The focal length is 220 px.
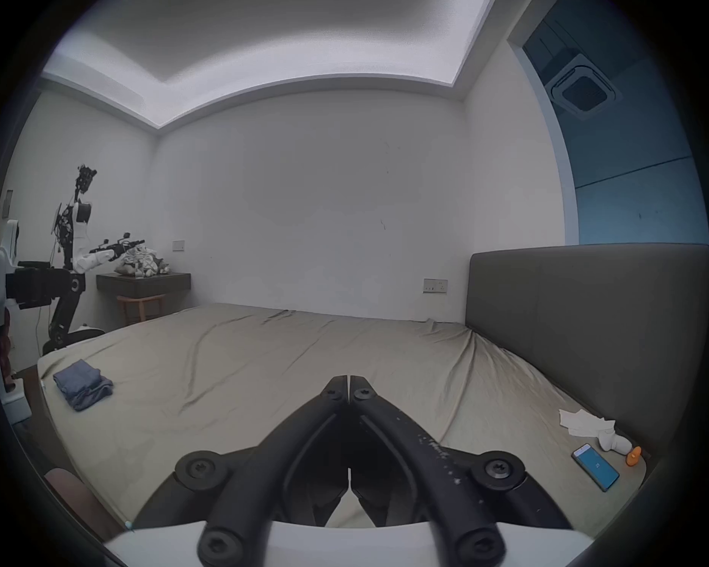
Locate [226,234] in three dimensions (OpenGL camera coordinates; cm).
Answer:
(-100.7, 39.3, -148.2)

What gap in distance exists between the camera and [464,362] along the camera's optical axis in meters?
0.78

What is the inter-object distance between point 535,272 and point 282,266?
4.906ft

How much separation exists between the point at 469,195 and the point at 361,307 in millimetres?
1147

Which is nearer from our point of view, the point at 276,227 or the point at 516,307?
the point at 516,307

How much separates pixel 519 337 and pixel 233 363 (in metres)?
1.19

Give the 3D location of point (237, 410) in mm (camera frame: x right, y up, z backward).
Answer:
(-299, -324, -433)

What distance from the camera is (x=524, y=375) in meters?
0.61

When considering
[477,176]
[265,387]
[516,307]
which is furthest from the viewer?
[477,176]

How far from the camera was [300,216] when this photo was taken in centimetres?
144.2

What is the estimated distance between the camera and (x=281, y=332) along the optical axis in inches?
41.72

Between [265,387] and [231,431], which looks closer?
[231,431]

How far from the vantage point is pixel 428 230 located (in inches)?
55.23

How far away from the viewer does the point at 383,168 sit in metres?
1.38

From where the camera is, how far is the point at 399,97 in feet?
4.29

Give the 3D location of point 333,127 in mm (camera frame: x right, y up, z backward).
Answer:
(-161, 1189, -1363)

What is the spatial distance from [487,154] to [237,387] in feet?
5.92

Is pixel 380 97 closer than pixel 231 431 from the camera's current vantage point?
No

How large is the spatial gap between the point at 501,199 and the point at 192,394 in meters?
1.67

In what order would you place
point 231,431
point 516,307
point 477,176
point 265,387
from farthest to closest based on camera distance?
point 477,176
point 516,307
point 265,387
point 231,431

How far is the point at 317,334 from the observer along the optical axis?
42.58 inches

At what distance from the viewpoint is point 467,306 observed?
1.37m

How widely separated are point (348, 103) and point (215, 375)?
6.395ft
